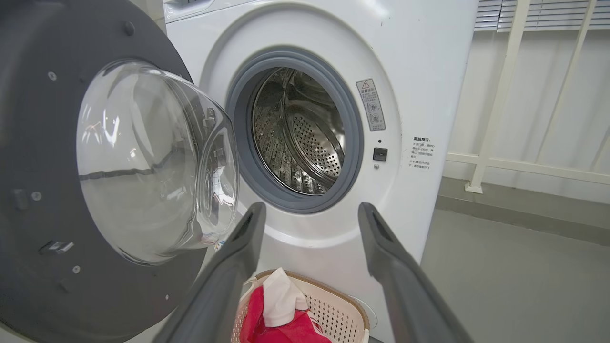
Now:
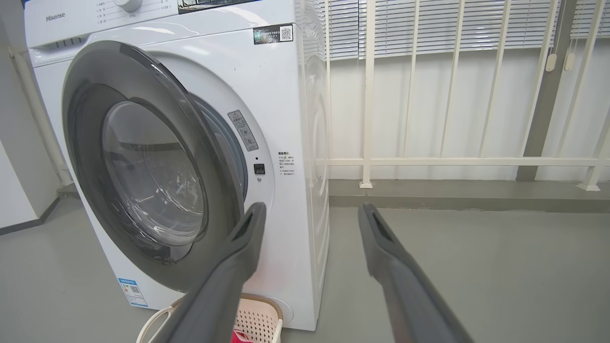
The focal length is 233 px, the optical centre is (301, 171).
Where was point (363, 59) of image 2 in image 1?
[505, 32]
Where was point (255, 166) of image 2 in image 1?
[376, 150]
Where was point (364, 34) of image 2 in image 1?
[511, 1]
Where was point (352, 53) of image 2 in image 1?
[489, 24]
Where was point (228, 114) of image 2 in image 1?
[357, 83]
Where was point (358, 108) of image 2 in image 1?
[482, 94]
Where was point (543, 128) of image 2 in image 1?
out of view
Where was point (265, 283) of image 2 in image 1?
[356, 281]
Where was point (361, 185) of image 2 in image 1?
[468, 187]
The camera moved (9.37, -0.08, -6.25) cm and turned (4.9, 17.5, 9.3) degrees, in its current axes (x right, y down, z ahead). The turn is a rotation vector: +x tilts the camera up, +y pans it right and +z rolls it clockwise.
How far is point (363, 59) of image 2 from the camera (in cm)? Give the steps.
Match in image 1: (505, 32)
Lens distortion: too large to triangulate
Depth by eye: about 119.7 cm
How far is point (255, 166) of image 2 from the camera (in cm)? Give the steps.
Match in image 1: (376, 150)
Lens distortion: small
With the camera's turn undone = (376, 150) rotated by (-4.9, -17.5, -9.3) degrees = (300, 165)
Shift in x = 300 - 255 = 45 px
Pixels from centre = 300 - 301 = -1 px
Depth = (focal length * move right - pixels from centre * move ahead) / shift = (233 * 9.37 - (-1) * (-6.25)) / 45 = (2183.21 - 6.25) / 45 = 2176.96 / 45 = 48.4 cm
